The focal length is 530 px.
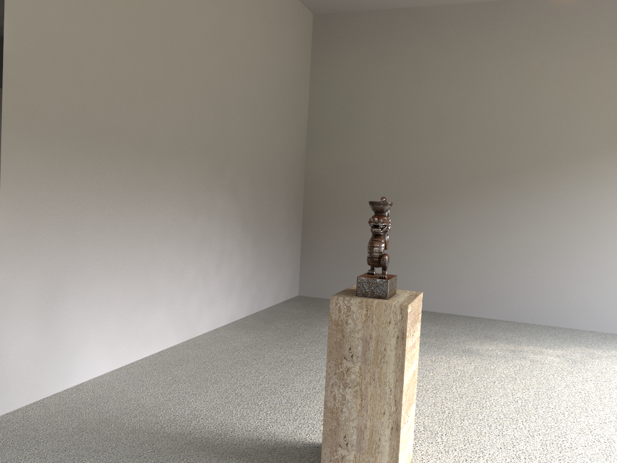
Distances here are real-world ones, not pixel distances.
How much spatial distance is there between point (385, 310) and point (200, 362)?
1799 millimetres

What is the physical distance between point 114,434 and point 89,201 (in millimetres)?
1204

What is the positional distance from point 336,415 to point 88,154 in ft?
6.08

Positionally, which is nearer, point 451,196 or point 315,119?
point 451,196

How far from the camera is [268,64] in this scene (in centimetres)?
474

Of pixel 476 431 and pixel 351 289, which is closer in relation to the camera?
pixel 351 289

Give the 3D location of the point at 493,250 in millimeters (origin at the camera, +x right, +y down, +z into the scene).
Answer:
(1765, 232, 5089)

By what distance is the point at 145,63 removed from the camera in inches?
125

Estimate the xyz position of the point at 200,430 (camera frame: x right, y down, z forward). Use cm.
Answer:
(-48, 91, 237)

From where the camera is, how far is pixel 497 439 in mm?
2445

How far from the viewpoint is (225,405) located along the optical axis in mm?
2668

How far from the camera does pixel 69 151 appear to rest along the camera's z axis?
269 centimetres

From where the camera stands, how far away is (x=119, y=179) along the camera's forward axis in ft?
9.96

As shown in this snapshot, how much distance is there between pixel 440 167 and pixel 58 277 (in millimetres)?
3711

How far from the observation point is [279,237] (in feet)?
17.2

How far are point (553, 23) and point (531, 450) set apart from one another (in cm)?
397

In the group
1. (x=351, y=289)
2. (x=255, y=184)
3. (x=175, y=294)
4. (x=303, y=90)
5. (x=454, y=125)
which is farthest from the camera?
(x=303, y=90)

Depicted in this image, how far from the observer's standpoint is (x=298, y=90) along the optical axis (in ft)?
17.8

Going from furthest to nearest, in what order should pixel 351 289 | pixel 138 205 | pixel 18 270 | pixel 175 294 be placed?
pixel 175 294 → pixel 138 205 → pixel 18 270 → pixel 351 289

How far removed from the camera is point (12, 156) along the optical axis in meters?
2.38

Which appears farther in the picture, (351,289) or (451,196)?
(451,196)

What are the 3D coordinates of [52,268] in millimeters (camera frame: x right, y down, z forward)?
(-1263, 209, 2631)

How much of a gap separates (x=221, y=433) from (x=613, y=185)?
4082 mm
